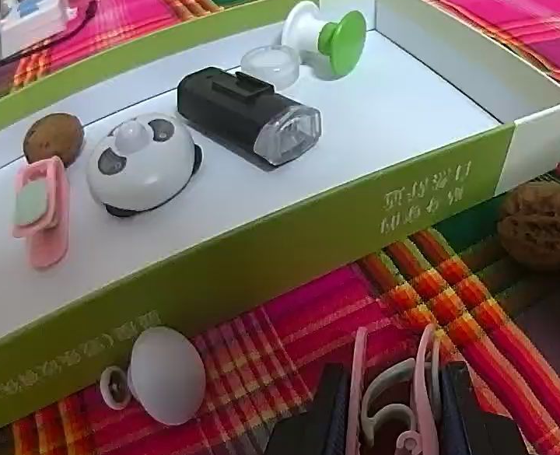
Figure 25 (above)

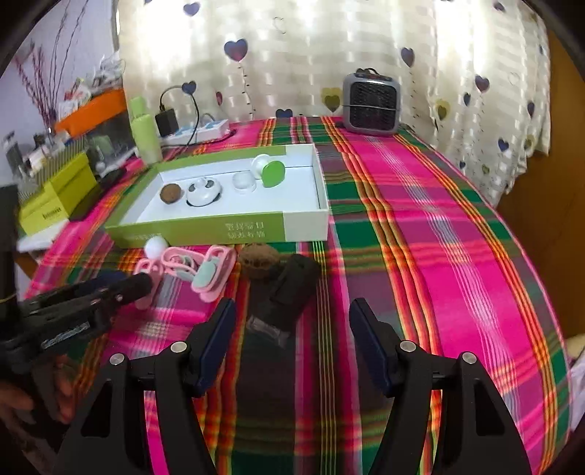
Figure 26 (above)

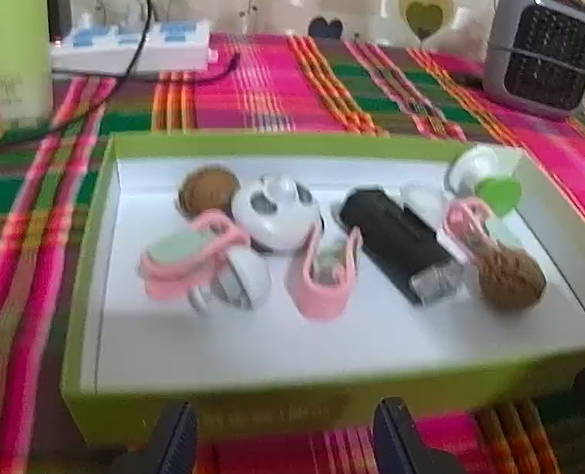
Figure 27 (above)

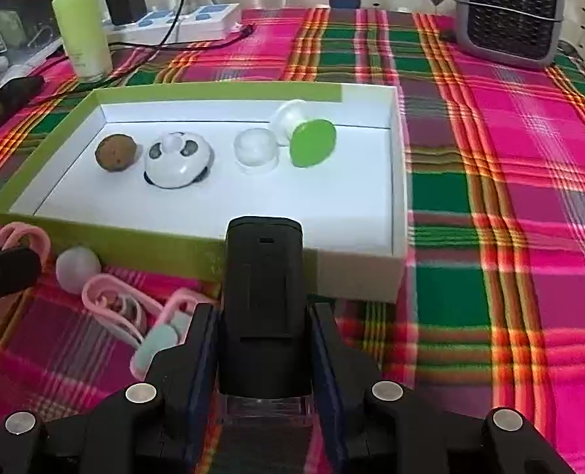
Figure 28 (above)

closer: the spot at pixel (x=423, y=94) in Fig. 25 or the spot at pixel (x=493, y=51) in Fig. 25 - the spot at pixel (x=493, y=51) in Fig. 25
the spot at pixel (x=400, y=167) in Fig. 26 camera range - 29.9 centimetres
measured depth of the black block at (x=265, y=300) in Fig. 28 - 11.3 centimetres
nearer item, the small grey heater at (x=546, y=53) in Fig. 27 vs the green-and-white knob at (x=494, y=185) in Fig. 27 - the green-and-white knob
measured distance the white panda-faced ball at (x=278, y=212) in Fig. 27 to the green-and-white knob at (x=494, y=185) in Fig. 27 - 12.1 centimetres
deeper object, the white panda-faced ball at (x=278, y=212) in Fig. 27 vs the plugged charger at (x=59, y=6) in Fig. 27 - the plugged charger
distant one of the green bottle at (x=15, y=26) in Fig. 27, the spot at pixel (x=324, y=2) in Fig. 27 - the spot at pixel (x=324, y=2) in Fig. 27
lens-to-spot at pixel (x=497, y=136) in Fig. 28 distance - 27.0 centimetres
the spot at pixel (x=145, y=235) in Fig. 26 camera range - 19.6 centimetres
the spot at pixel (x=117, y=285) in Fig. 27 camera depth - 19.3 centimetres
